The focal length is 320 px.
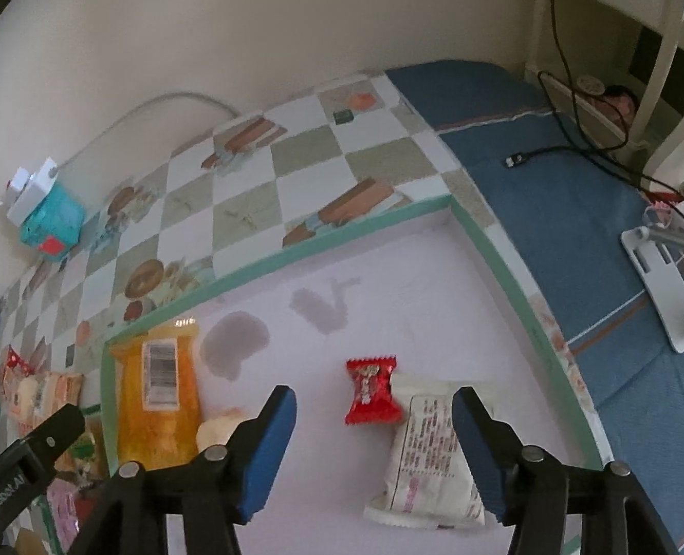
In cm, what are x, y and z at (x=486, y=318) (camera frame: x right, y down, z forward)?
(9.0, 2.5, 18.1)

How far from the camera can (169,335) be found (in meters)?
0.190

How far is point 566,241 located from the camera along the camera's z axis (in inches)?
7.77

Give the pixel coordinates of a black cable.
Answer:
(571, 147)

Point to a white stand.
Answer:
[668, 274]

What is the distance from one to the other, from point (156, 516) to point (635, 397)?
26.0 centimetres

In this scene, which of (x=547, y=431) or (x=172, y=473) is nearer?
(x=172, y=473)

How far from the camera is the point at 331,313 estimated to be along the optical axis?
20.3 cm

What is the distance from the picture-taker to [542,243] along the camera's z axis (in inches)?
7.90

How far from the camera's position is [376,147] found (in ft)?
0.909

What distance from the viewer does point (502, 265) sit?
16.8 centimetres

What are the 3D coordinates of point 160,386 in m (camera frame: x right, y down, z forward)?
(-0.113, 0.063, 0.162)

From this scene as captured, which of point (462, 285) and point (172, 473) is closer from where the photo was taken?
point (172, 473)

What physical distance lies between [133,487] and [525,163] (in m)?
0.329

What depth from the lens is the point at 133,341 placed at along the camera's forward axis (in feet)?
0.581

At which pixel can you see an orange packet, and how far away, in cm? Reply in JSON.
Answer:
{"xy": [158, 393], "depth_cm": 15.9}

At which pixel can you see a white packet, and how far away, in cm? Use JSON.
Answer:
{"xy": [429, 451], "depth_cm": 13.5}

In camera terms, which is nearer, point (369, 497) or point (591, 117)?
point (369, 497)

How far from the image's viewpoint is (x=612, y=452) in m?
0.120

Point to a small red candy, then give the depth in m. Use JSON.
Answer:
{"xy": [370, 390], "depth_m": 0.156}

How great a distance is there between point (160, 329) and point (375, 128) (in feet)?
0.862

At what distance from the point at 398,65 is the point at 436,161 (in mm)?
227
